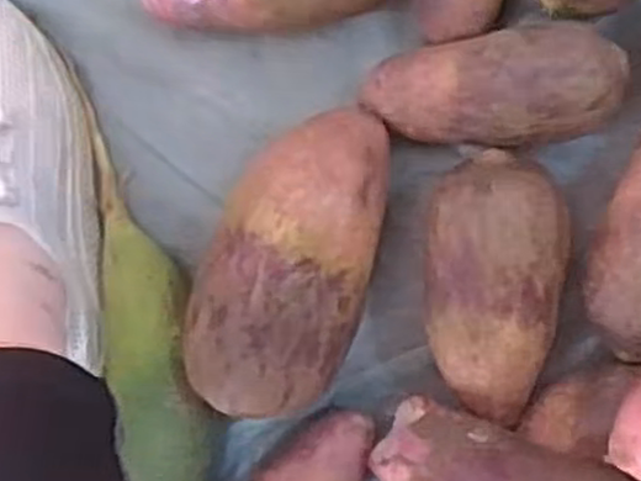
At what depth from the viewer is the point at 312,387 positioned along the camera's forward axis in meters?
0.44

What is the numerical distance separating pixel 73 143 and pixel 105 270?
73 millimetres

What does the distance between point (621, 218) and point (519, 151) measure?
0.214ft

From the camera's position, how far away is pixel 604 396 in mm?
428

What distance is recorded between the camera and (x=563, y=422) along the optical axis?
44.3cm

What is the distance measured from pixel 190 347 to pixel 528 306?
0.556 ft

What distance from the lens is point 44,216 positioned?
18.83 inches

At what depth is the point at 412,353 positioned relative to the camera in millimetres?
499

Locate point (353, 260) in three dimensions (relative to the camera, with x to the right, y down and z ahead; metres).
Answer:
(0.018, 0.010, 0.433)

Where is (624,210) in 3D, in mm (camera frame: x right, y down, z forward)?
(152, -15, 409)

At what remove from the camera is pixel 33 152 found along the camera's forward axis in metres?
0.48

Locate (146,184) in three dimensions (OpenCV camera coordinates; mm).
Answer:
(-97, -33, 520)

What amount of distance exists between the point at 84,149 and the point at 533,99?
257 mm

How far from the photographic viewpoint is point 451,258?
1.382 ft

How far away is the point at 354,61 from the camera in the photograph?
0.48 meters

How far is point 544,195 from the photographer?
0.41 meters

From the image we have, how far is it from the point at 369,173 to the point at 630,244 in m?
0.14

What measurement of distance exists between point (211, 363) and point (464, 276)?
0.13m
